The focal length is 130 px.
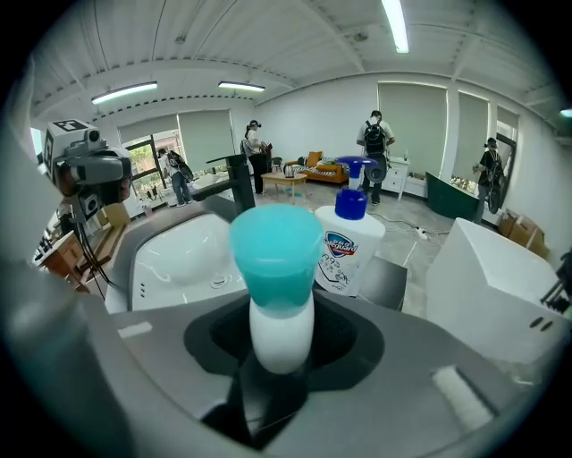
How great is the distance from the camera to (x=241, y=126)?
4.20 metres

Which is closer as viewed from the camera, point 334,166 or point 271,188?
point 334,166

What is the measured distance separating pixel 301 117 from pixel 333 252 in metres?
4.59

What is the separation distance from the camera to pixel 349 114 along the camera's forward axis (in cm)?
261.6

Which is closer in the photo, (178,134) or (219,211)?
(219,211)

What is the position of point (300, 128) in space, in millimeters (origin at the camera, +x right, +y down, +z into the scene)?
(438, -2916, 3595)

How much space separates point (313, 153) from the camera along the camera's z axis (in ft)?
11.79

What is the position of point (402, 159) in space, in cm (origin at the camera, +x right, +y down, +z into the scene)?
(242.1, -134.8, 214.0)

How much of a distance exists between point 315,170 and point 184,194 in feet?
11.09

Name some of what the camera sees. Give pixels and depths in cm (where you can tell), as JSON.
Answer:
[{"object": "black faucet", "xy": [239, 183], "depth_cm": 33.2}, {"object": "teal cap", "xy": [275, 269]}, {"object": "blue pump", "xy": [351, 204], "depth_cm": 12.1}]

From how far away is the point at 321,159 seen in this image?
358.7 centimetres

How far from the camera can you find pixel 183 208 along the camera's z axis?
60.5 cm

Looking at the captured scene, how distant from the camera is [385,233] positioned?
1.45m

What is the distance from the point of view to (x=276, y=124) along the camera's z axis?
402.7 cm

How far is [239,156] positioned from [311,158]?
385.7 cm

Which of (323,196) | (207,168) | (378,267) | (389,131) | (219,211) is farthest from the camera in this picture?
(207,168)

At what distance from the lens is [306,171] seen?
341.1 centimetres

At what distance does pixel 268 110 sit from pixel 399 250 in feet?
17.79
